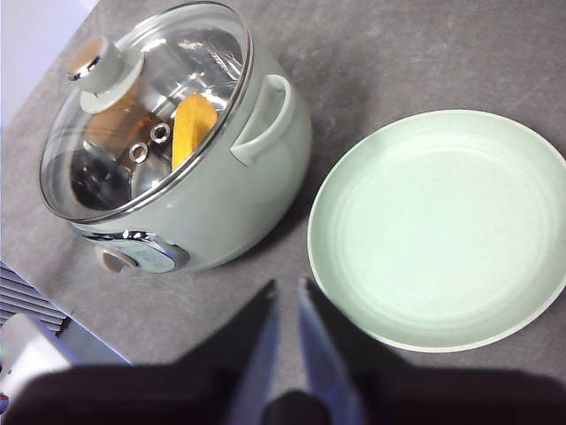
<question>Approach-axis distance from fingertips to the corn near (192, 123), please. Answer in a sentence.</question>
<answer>The approach depth from the fingertips to the corn near (192, 123) is about 28.0 centimeters.</answer>
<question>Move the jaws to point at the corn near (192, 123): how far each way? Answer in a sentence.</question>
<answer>Pointing the fingers straight at the corn near (192, 123) calls for a shift of 9.5 centimeters to the left and 1.1 centimeters up.</answer>
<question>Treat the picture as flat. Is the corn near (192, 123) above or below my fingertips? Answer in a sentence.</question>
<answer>The corn near (192, 123) appears above the fingertips in the picture.</answer>
